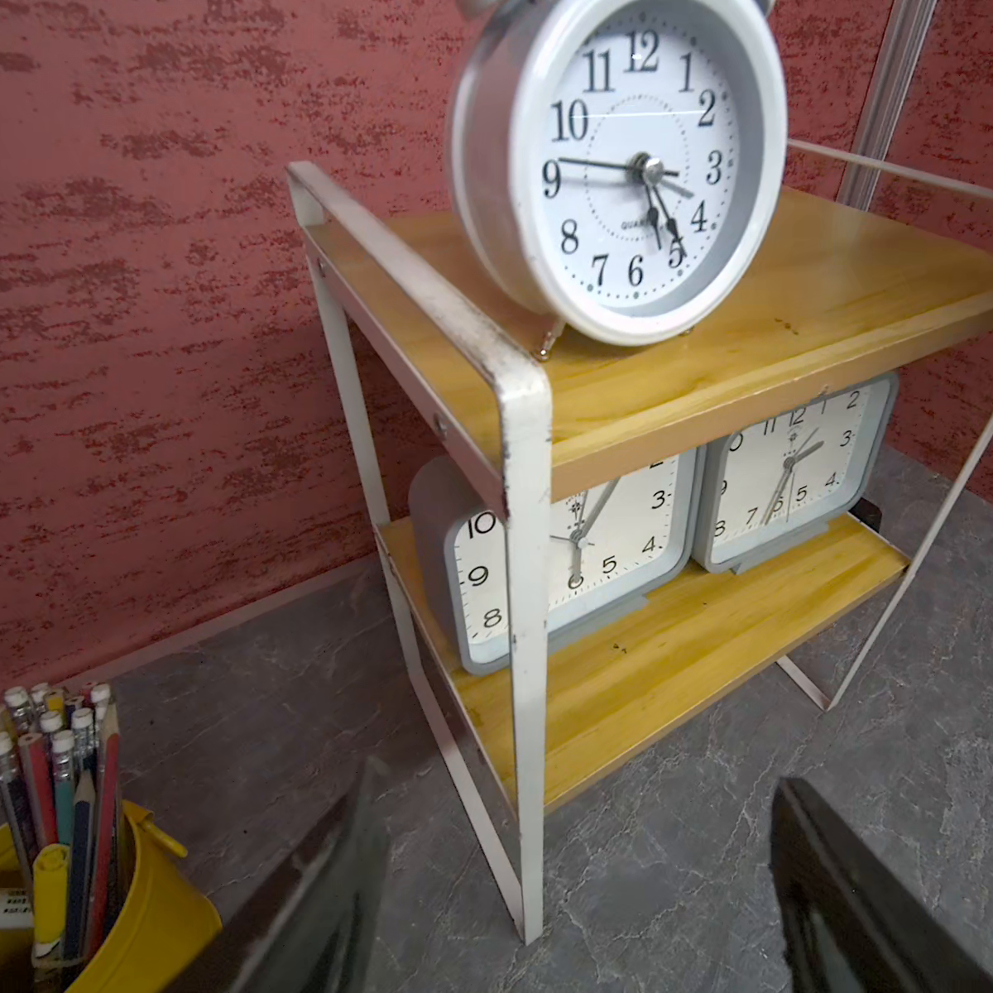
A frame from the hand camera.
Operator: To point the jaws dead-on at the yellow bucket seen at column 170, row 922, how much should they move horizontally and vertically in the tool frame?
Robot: Left by 20.3 cm; down by 21.8 cm
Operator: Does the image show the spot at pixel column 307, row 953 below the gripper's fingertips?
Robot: Yes
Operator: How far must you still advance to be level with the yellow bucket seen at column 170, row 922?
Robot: About 9.6 cm
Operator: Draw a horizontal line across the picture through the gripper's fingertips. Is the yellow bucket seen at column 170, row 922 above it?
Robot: No
